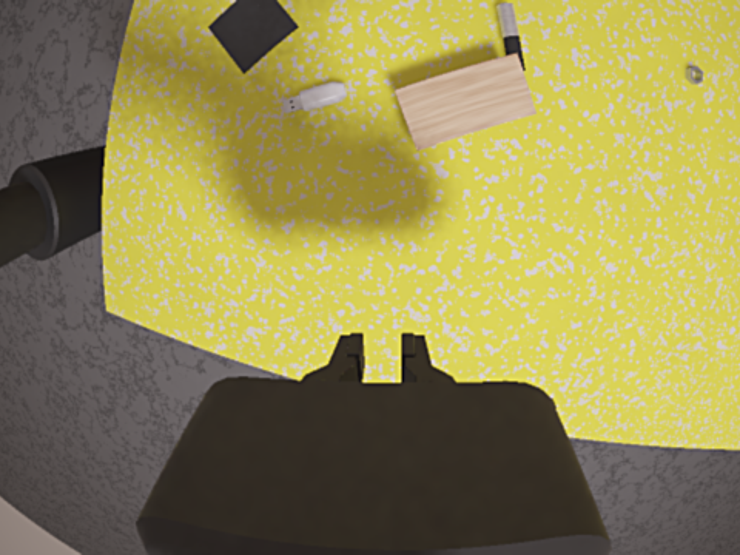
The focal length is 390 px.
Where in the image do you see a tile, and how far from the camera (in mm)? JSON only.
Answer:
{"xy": [252, 30], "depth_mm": 204}

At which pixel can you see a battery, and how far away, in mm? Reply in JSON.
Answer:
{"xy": [511, 31], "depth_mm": 183}

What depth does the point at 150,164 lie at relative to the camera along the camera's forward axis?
0.811 feet

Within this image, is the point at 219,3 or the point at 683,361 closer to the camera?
the point at 219,3

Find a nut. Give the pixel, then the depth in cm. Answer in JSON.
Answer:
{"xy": [697, 74], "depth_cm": 17.5}

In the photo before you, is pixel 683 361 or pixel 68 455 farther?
pixel 68 455

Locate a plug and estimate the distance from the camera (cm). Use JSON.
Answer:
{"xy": [316, 97], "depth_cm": 20.9}

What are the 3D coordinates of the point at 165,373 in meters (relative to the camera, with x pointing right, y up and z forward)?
(-0.699, -0.321, 1.165)

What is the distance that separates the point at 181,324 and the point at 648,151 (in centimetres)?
38.1

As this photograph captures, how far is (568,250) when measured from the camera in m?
0.242

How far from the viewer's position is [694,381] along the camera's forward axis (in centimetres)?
27.5

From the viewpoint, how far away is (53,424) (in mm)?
1459

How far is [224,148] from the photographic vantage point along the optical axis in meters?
0.239

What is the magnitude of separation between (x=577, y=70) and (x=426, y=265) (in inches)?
6.52

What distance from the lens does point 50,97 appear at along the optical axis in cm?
82.8

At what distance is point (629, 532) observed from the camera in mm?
1396

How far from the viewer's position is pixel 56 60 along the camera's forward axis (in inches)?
30.74

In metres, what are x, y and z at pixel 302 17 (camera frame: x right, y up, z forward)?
(-0.046, 0.160, 0.201)

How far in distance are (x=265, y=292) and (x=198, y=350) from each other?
96.9 centimetres

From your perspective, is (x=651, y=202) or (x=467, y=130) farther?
(x=651, y=202)

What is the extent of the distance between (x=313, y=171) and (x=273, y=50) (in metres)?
0.085

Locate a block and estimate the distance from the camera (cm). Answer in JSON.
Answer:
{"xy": [466, 100], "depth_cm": 18.1}
